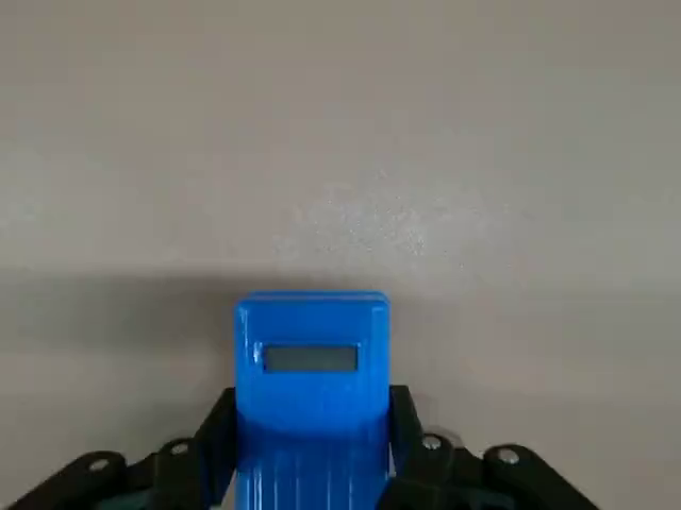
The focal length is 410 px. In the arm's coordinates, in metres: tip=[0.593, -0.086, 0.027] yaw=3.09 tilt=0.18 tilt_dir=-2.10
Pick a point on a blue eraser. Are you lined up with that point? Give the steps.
Blue eraser: pixel (313, 373)
Spot straight below the gripper: (319, 400)
Error right in the picture ≈ -0.003 m
Error up in the picture ≈ 0.016 m
Picture right, in the arm's axes = (cos(yaw), sin(yaw)) = (cos(3.09), sin(3.09)) = (-0.999, 0.052)
Picture up, in the arm's axes = (-sin(yaw), cos(yaw)) = (-0.052, -0.999)
Move = error right × picture right + error up × picture up = -0.003 × (-0.999, 0.052) + 0.016 × (-0.052, -0.999) = (0.002, -0.016) m
Target = tip + move = (0.593, -0.086) + (0.002, -0.016) = (0.595, -0.102) m
Distance to move = √(0.002² + (-0.016)²) = 0.016 m
Lined up (within 0.02 m)? 0.016 < 0.02, so yes
